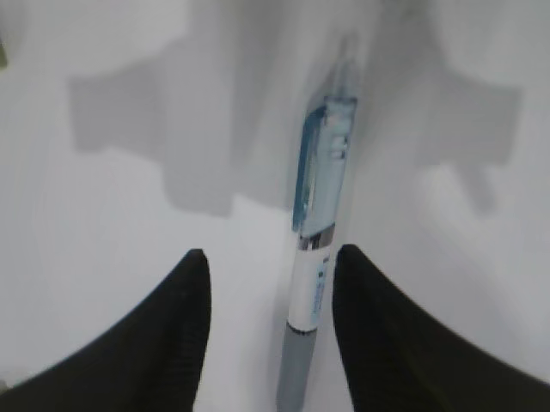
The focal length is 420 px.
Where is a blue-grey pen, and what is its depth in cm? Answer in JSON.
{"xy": [329, 124], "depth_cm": 13.2}
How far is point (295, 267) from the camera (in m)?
0.151
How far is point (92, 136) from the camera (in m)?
0.143
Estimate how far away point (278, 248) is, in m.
0.152
